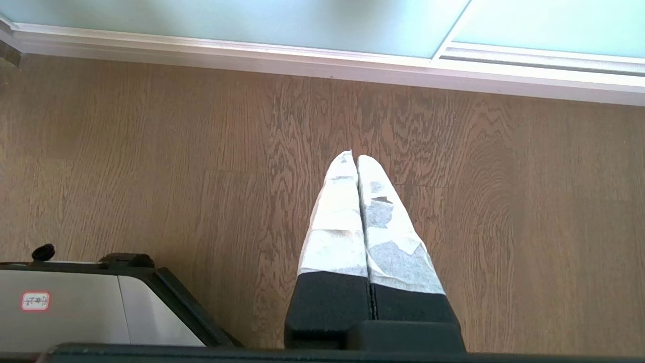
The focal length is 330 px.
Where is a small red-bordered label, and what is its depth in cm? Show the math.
Pixel: (37, 299)
Opposite edges: (21, 301), (49, 301)
Span in pixels = 49 − 21 = 28 px
Real span ≈ 3.2 cm
Depth = focal length × real span / span in pixels = 330 × 3.2 / 28 = 37.7 cm
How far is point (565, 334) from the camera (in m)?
0.663
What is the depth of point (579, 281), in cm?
67.9
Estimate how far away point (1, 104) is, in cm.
67.3
